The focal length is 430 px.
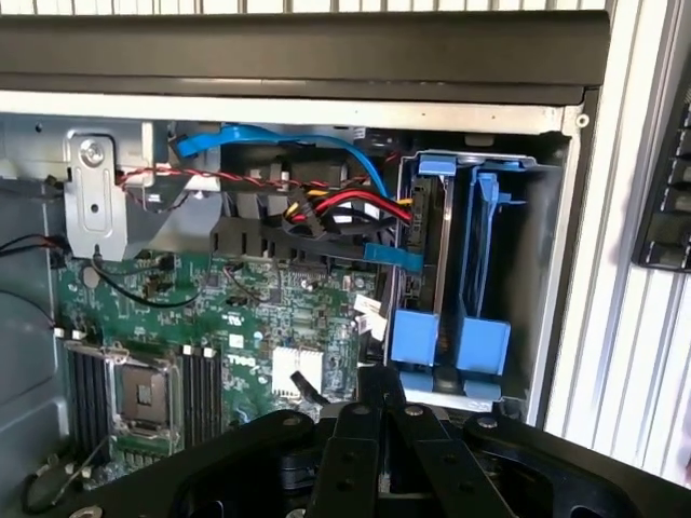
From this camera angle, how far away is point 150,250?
1.269 ft

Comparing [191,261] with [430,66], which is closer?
[430,66]

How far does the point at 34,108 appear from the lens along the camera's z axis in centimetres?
21.1

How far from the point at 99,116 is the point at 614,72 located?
0.337 meters

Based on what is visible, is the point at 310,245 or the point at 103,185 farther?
the point at 103,185

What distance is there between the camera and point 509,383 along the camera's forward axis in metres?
0.209

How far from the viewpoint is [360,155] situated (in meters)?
0.232

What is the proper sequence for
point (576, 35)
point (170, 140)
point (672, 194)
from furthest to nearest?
point (672, 194)
point (170, 140)
point (576, 35)

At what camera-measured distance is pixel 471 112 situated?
0.171 meters

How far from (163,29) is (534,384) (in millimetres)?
233

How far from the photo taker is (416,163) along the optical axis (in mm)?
199

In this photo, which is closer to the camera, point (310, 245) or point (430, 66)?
point (430, 66)

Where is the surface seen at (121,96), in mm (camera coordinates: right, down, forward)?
(-107, -80, 201)

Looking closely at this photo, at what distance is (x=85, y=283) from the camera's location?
399 mm

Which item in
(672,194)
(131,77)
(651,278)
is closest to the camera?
(131,77)

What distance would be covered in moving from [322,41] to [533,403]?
0.183m

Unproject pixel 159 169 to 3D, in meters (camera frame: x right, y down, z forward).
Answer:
(-0.092, -0.046, 0.209)

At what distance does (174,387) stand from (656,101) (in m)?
0.466

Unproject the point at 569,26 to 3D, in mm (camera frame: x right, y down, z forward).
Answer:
(86, -91, 161)

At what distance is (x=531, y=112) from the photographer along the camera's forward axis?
0.549 feet

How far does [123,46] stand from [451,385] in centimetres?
22.7

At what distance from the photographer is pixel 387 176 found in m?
0.248

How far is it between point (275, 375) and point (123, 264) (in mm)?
176
